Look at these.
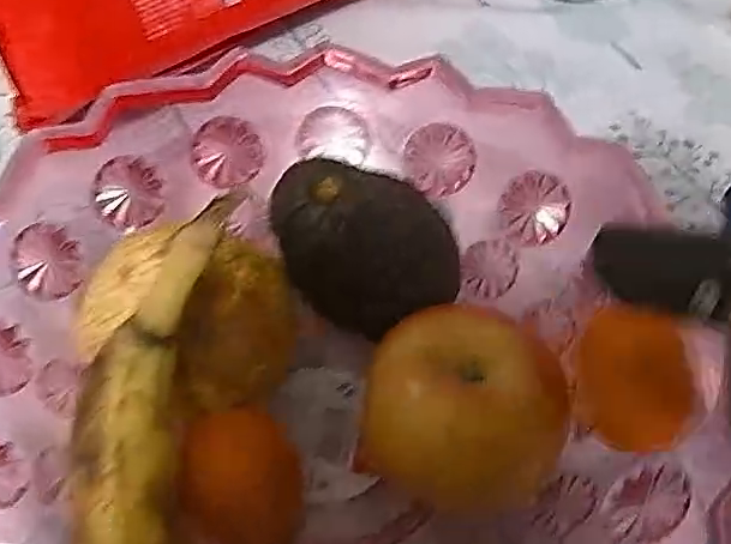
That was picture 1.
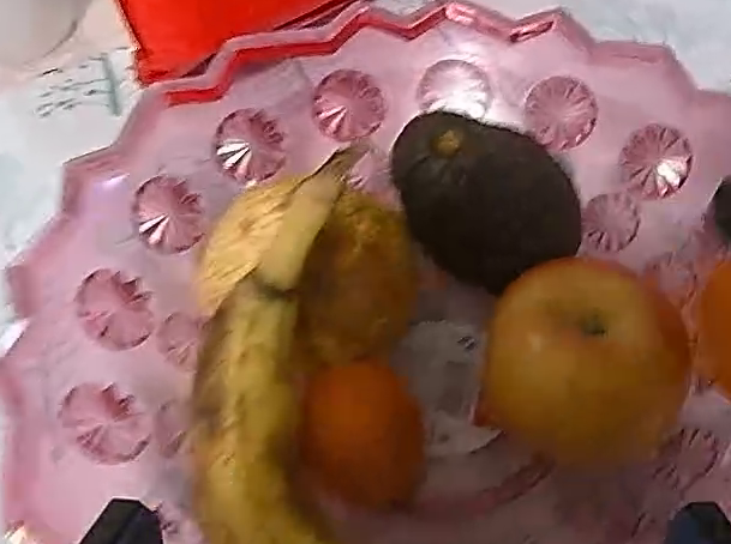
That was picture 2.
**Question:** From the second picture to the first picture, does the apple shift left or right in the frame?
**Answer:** left

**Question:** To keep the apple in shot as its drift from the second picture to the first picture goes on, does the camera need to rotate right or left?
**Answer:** left

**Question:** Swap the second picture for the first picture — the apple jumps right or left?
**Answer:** left

